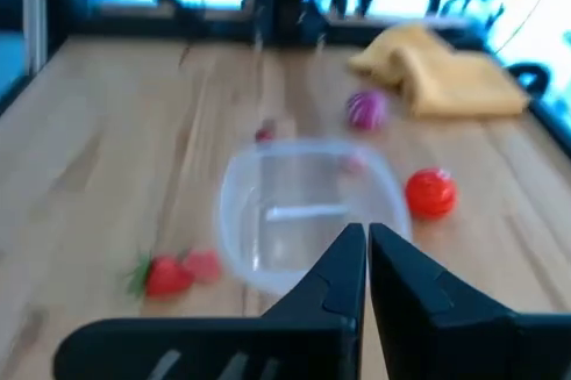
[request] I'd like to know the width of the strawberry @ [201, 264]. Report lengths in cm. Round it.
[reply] The strawberry @ [201, 264]: about 3 cm.
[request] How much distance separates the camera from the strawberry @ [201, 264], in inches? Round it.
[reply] The strawberry @ [201, 264] sits about 13 in away.
